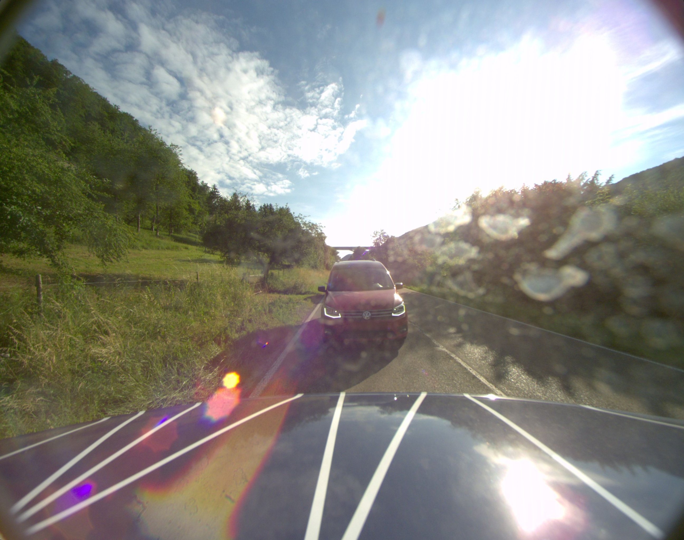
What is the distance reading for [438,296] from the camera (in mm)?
12788

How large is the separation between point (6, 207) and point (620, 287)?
682 inches

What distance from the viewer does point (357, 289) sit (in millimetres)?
7245

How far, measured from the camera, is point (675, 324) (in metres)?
7.09

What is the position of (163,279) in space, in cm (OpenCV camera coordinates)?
(-1275, 47, 1706)

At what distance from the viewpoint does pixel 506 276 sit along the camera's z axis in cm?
1519

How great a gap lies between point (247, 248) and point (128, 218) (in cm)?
4969

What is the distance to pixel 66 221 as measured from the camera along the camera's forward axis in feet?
22.0

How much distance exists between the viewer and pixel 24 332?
3602 mm

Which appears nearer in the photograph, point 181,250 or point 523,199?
point 523,199

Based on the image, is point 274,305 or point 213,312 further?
point 274,305

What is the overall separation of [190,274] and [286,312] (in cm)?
1619

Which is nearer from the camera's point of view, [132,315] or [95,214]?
[132,315]

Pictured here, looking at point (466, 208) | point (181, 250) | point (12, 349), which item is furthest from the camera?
point (181, 250)

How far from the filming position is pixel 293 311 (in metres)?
9.42

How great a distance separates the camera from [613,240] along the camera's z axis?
8007mm

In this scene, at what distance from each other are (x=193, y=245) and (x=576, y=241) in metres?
50.5

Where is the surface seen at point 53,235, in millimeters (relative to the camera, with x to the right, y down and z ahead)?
(-8585, -1113, 7121)

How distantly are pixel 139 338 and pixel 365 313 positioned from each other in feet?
14.1

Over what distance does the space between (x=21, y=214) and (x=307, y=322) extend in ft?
23.7

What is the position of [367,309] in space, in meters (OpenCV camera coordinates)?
(0.47, 0.71, 4.63)

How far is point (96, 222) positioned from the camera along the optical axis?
7.25 meters

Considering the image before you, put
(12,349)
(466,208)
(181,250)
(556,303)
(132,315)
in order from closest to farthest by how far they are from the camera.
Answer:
1. (12,349)
2. (132,315)
3. (556,303)
4. (466,208)
5. (181,250)
